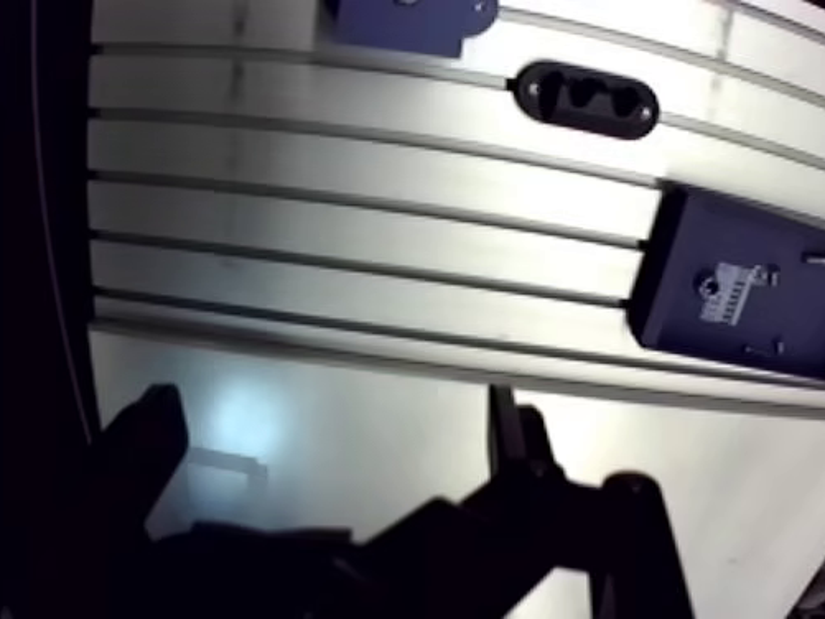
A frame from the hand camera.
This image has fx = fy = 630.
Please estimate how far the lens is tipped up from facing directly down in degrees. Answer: 22 deg.
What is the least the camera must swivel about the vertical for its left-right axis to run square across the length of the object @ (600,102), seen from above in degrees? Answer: 86 deg.
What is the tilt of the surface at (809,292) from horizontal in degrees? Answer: 2 deg.
